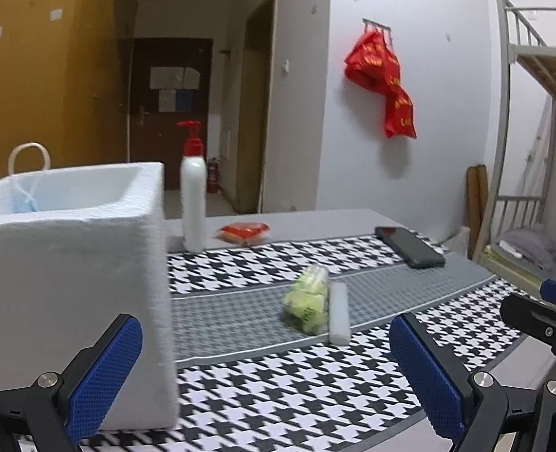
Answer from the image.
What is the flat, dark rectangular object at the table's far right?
A dark smartphone
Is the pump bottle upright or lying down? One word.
Upright
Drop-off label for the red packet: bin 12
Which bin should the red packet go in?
The red packet should go in bin 12.
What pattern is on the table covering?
It has a black and white houndstooth pattern with plain grey-looking bands.
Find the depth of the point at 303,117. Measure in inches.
About 65.2 inches
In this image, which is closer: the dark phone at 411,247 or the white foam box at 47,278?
The white foam box
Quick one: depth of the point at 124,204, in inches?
About 5.3 inches
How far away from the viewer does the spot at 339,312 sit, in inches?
About 12.6 inches
